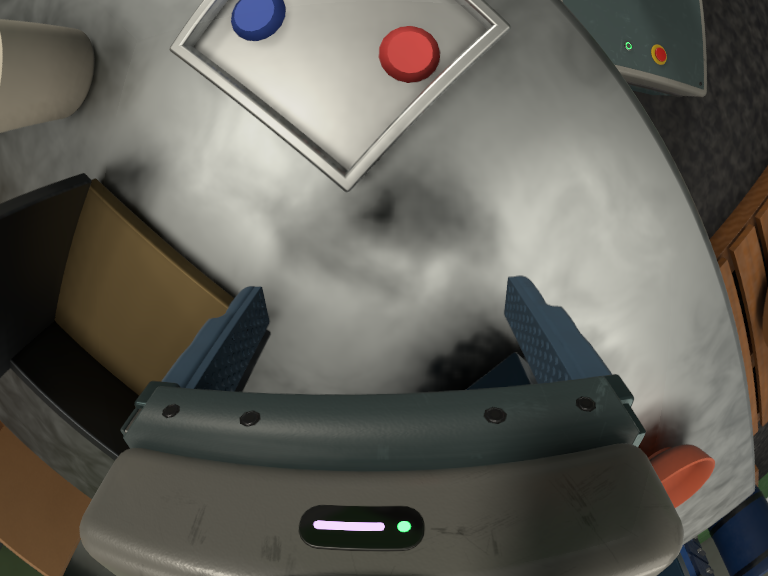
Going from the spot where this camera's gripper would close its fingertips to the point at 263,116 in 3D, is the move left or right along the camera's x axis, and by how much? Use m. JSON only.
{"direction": "left", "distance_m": 0.055}

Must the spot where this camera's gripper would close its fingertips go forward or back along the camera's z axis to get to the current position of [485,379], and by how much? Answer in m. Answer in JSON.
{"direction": "forward", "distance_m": 0.030}

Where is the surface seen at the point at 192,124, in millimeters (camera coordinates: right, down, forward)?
(-102, -87, 163)

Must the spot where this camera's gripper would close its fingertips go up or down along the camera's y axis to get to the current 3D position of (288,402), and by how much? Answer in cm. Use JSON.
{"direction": "down", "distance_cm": 1.9}

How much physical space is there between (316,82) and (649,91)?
1.022 m

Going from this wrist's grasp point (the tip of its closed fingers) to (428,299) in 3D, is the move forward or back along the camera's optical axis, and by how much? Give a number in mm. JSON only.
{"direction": "forward", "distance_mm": 42}

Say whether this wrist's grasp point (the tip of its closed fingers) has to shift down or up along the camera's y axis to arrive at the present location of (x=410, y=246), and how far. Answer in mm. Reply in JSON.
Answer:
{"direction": "up", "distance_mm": 28}

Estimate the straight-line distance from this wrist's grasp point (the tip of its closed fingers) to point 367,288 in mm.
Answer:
41

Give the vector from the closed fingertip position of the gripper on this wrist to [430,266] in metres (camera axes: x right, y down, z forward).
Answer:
(0.025, -0.017, 0.033)

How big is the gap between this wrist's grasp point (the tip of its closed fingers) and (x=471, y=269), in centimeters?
6.0

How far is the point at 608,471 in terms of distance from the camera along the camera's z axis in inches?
1.97

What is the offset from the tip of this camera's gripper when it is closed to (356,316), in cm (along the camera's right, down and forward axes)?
(-1.6, 1.1, 4.8)

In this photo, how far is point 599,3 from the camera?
0.496 metres

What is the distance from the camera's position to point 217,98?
0.157 m

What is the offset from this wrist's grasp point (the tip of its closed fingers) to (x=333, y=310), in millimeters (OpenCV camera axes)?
(-30, 7, 47)

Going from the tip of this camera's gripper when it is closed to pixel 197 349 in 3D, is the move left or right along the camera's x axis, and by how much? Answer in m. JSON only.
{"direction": "left", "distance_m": 0.065}

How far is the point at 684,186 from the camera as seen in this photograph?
0.168 m

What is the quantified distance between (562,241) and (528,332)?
0.281ft

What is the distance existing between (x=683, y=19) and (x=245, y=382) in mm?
1054

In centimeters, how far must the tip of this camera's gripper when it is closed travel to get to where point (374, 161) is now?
6.3
